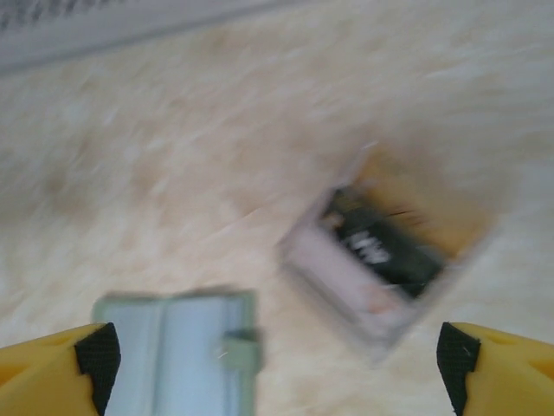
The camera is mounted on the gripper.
I'd like the distance from the camera to the spot at <35, 20>. [inches] Return JSON. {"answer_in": 18.6}
Depth reading at the spot at <93, 256>? [inches] Return JSON. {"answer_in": 14.0}
what is distance between the spot at <231, 224> and the spot at <361, 138>
[inches] Return JSON. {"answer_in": 5.7}
Depth to the spot at <203, 244>, please. [inches] Return JSON. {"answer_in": 12.7}
